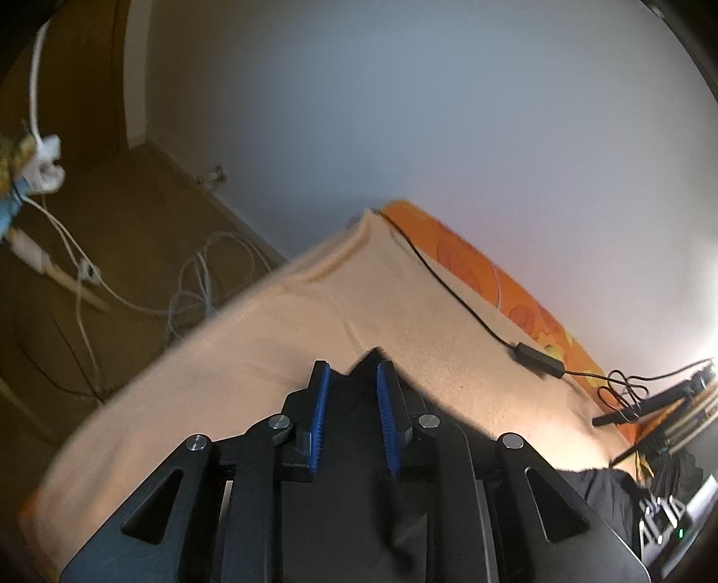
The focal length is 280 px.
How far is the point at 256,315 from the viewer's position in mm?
194

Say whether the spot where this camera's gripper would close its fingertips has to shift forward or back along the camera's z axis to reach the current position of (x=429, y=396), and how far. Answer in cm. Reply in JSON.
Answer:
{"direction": "forward", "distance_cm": 6.3}

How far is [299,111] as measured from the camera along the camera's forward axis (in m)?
0.379

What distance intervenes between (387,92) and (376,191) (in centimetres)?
15.2

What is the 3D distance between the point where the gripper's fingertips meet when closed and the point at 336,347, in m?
0.070

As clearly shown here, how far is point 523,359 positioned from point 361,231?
219mm

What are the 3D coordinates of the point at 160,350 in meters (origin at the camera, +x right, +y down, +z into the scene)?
(-0.413, 0.116, 0.470)

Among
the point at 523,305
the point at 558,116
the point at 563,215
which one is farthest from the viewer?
the point at 523,305

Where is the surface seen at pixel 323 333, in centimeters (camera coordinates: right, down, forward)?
(-2.4, 2.8, 20.2)

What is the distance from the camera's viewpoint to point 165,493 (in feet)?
0.140

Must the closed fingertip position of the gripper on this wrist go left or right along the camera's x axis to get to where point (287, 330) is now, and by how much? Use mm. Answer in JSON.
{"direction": "left", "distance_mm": 49}

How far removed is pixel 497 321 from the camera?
0.265 m

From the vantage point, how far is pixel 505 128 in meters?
0.231

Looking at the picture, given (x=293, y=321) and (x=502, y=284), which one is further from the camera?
(x=502, y=284)

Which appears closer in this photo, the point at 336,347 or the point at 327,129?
the point at 336,347

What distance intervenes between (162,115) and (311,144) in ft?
2.493

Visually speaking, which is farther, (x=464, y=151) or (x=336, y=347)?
(x=464, y=151)

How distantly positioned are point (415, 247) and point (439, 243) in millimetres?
40

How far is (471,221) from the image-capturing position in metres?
0.325

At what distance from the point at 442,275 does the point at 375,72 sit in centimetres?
28.0

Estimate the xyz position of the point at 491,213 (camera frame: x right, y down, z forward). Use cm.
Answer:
(17.0, -10.3, 30.2)

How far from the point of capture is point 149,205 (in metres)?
0.633

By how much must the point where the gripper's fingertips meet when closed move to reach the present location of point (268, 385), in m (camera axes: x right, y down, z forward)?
(-0.056, 0.024, 0.037)

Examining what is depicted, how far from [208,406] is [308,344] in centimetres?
8.4

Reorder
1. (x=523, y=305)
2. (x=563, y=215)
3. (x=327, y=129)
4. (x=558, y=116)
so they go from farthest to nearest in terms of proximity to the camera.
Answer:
(x=327, y=129)
(x=523, y=305)
(x=563, y=215)
(x=558, y=116)

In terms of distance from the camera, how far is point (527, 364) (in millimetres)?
242

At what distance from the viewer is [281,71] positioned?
34.2 cm
